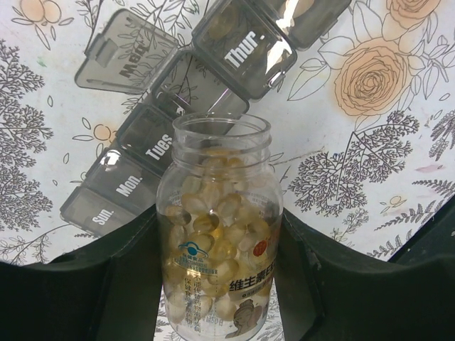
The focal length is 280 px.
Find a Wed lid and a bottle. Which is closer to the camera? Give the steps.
Wed lid: at (126, 55), depth ~ 13.1 cm
Bottle: at (220, 197), depth ~ 9.3 cm
Compare the depths: 9.3 < 13.1
Closer to the camera: bottle
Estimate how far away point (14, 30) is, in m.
0.123
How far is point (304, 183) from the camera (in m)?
0.178
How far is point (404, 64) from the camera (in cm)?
14.3
